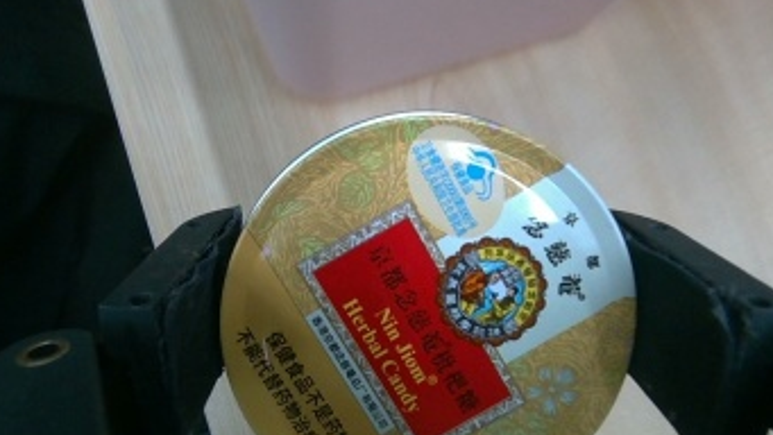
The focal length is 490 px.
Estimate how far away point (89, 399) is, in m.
0.054
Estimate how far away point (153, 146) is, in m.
0.205
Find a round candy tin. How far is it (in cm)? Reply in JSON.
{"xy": [431, 309], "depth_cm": 7.8}
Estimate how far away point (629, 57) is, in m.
0.224
